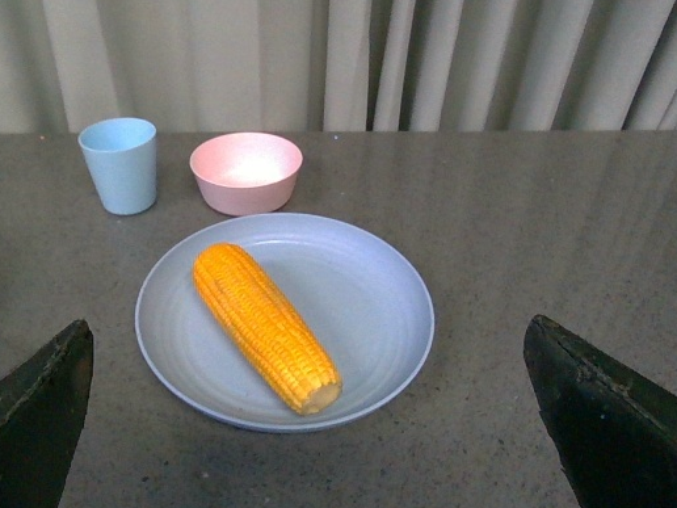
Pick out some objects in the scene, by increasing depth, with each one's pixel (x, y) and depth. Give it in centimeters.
yellow corn cob: [264, 324], 36.1 cm
white plate: [374, 314], 41.7 cm
light blue cup: [120, 154], 49.6 cm
pink bowl: [236, 173], 60.0 cm

